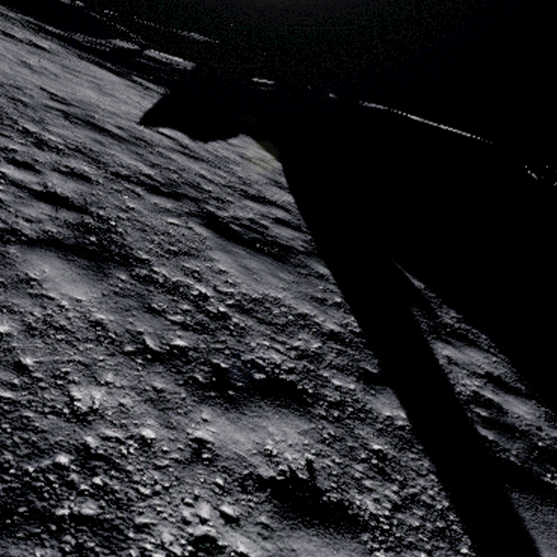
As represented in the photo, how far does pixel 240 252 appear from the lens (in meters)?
6.35

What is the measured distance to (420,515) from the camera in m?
3.52

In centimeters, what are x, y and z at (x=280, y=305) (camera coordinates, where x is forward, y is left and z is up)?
(545, 0, -29)

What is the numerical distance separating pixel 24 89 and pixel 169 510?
916 cm

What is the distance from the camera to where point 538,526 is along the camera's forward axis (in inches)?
159

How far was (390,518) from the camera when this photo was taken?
3357mm

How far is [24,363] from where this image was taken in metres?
3.05

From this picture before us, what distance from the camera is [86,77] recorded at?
13.1 metres

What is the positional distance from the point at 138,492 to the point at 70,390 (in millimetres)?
812

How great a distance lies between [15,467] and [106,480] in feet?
1.50

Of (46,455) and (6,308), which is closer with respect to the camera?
(46,455)

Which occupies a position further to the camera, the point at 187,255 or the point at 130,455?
the point at 187,255

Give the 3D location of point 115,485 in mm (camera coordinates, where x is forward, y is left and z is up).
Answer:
(2614, 876, -1093)

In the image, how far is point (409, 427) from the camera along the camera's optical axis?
4.45 m

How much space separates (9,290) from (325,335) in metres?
3.10

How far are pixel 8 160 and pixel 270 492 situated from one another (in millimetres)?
5040

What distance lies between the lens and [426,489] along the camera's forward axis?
3.80 metres

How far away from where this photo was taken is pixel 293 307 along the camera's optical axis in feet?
18.3

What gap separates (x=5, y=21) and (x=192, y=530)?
20.9 meters

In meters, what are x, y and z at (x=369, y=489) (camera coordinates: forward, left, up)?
(3.50, -0.62, -1.46)

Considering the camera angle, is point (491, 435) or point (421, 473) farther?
point (491, 435)

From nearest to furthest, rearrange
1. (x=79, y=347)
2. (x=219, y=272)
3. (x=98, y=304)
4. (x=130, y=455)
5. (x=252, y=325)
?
1. (x=130, y=455)
2. (x=79, y=347)
3. (x=98, y=304)
4. (x=252, y=325)
5. (x=219, y=272)

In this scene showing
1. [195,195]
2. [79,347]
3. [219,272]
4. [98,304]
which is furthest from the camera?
[195,195]
